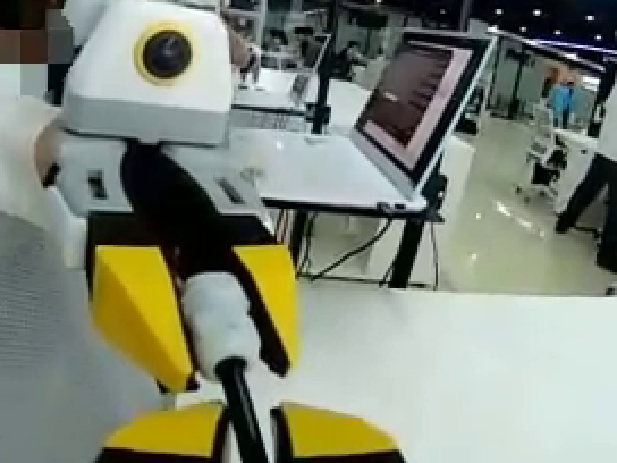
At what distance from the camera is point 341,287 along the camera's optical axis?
27.40 inches

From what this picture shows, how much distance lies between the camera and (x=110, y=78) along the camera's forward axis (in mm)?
180

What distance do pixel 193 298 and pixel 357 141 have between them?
29.76 inches

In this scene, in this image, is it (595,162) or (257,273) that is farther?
(595,162)

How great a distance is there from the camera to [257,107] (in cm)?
132.3

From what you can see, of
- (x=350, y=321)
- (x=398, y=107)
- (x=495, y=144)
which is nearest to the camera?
(x=350, y=321)

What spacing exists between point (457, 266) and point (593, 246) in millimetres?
1735

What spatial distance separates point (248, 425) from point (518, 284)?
2861mm

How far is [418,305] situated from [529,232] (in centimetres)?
332.4

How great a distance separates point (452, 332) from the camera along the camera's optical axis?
24.97 inches

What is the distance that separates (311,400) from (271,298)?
0.355 meters

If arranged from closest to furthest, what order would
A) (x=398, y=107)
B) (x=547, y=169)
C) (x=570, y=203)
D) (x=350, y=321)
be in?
(x=350, y=321) → (x=398, y=107) → (x=570, y=203) → (x=547, y=169)

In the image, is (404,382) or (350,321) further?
(350,321)

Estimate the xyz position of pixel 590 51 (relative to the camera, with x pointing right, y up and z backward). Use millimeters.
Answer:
(3691, 2192, -5041)

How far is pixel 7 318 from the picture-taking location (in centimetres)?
24.0

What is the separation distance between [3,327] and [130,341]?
163 mm

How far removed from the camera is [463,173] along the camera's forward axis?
212.2cm

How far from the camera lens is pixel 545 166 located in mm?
4224

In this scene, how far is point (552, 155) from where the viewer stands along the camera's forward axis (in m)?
4.152

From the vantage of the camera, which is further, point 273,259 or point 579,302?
point 579,302

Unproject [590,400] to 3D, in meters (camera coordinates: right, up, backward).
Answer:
(0.372, -0.225, -0.518)

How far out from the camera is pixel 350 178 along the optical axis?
69.1cm

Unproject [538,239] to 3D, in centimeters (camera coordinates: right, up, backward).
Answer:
(182.5, -9.0, -347.6)
